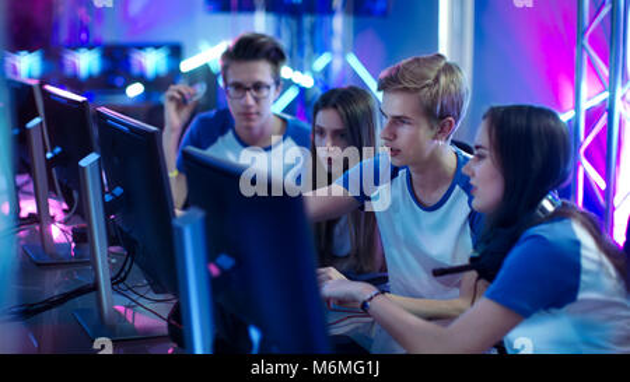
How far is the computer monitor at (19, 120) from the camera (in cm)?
290.4
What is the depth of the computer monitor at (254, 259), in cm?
106.6
